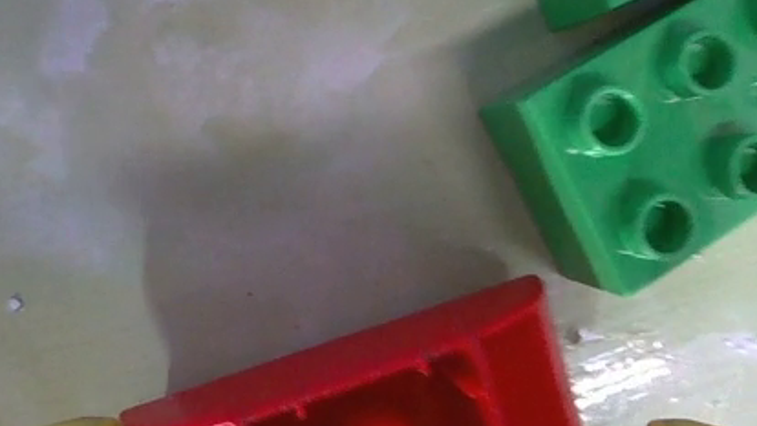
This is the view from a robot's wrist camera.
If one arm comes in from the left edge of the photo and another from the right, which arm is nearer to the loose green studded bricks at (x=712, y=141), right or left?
Right
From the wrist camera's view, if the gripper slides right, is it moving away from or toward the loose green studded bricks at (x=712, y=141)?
Toward
